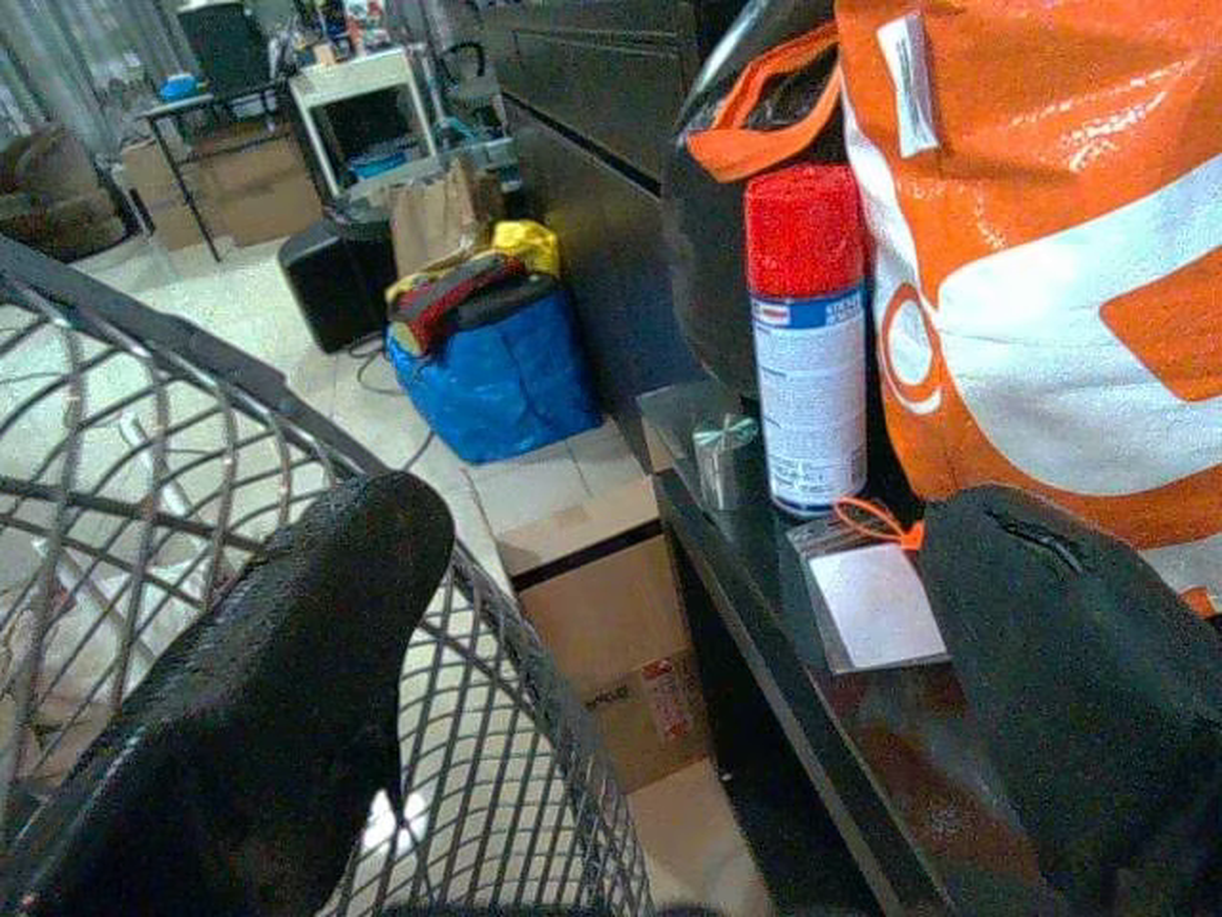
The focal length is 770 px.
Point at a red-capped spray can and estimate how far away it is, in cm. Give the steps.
Pixel: (812, 344)
Edge pixels: (802, 165), (817, 514)
Apparent size = √((817 − 802)² + (514 − 165)²) = 349 px
Physical size ≈ 18.8 cm
Distance from the camera = focal length × physical size / apparent size = 770 × 18.8 / 349 = 41.5 cm
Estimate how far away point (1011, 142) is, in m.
0.27
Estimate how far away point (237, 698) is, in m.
0.06
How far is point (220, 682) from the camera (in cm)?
6.1
